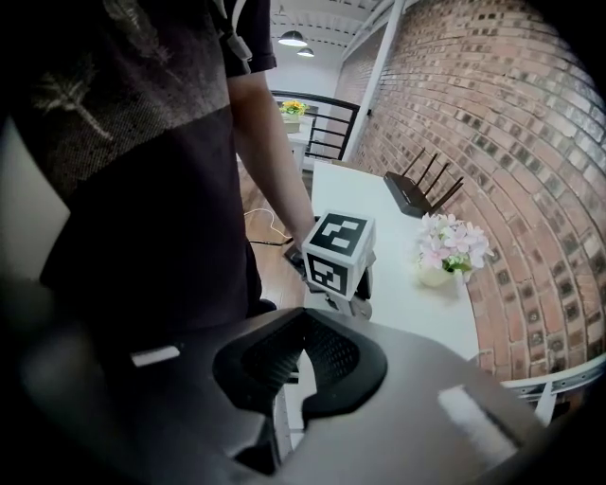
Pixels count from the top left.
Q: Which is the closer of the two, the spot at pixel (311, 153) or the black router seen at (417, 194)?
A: The black router seen at (417, 194)
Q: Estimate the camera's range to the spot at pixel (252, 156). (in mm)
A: 189 millimetres
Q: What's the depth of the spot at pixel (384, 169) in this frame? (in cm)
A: 103.3 centimetres
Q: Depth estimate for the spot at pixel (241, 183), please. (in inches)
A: 63.0 inches
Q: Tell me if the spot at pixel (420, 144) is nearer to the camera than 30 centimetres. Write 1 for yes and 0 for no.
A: 0
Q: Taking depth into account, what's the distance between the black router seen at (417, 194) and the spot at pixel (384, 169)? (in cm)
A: 65.2 centimetres
